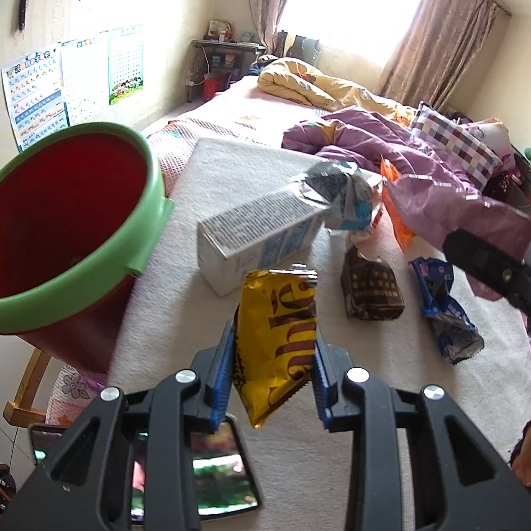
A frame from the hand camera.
Which is farther from the spot the photo was taken from, the yellow snack wrapper located at column 275, row 321 or the blue cookie wrapper located at column 459, row 340?
Answer: It's the blue cookie wrapper.
How wide is the yellow snack wrapper located at column 275, row 321, so I know how far to open the claw? Answer in centimeters. A rough figure will do.
Answer: About 3 centimetres.
Can you measure the blue cookie wrapper located at column 459, row 340 to the yellow snack wrapper located at column 275, row 321? Answer in centimeters. A rough figure will do.
Answer: Around 21 centimetres.
